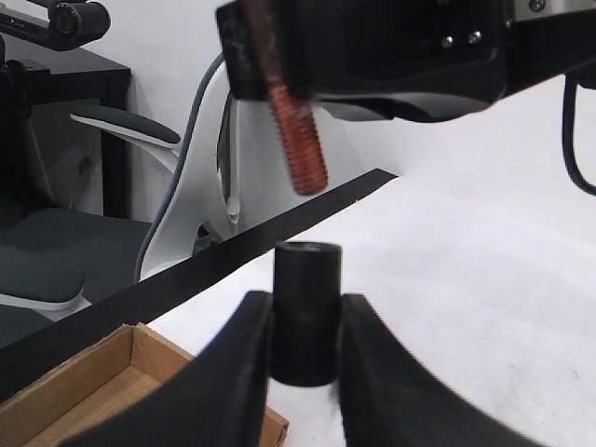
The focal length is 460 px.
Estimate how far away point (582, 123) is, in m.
0.641
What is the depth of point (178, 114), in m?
1.128
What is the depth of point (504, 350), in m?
0.457
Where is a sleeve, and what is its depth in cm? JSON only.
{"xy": [306, 274], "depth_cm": 10.8}
